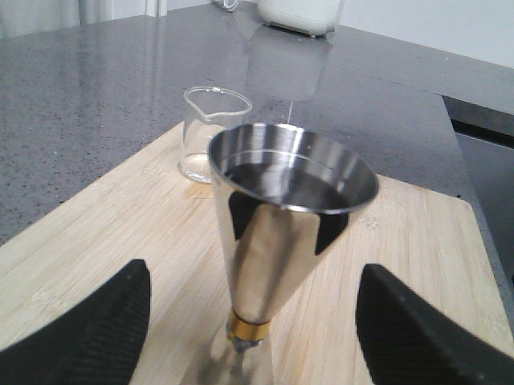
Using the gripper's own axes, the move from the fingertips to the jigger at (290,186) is 10 mm to the right, 28 mm up and 11 mm forward.
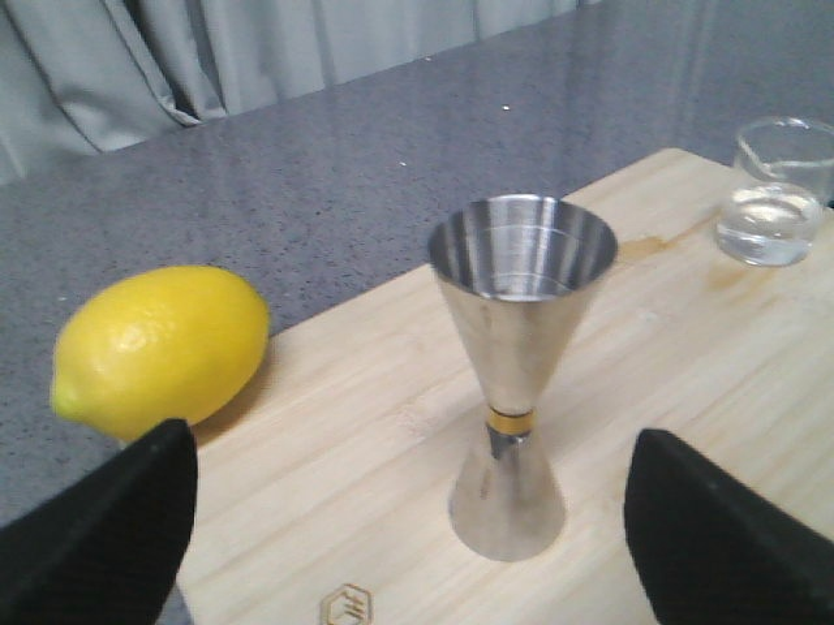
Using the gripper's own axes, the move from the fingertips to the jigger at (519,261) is 29 mm to the right, 16 mm up and 70 mm forward.
